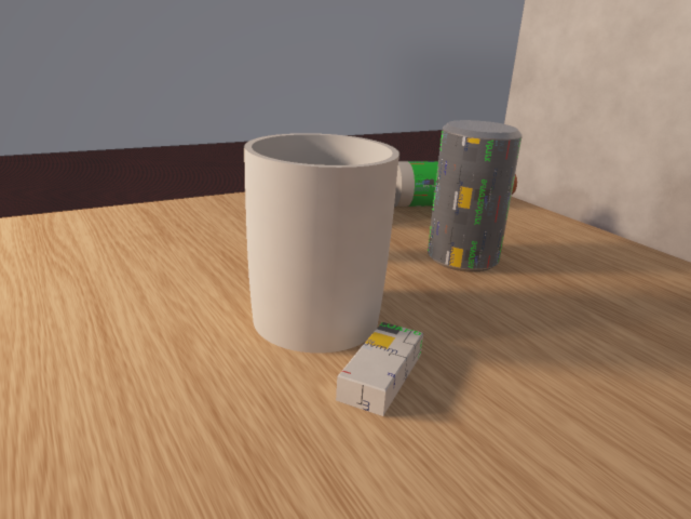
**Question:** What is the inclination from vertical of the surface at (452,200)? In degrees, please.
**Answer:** 0

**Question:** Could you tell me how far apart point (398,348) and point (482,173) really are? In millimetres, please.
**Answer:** 186

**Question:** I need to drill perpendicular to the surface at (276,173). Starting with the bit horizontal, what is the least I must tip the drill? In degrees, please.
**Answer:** 0

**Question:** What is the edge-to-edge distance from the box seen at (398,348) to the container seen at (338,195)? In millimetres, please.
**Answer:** 8

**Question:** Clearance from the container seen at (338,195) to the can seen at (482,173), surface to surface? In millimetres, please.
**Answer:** 99

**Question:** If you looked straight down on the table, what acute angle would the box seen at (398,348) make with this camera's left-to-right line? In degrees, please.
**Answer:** 65

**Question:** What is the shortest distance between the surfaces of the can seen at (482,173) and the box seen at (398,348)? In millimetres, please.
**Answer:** 143

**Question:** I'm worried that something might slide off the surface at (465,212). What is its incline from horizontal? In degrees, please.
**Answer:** 90

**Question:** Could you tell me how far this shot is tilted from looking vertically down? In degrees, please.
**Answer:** 67

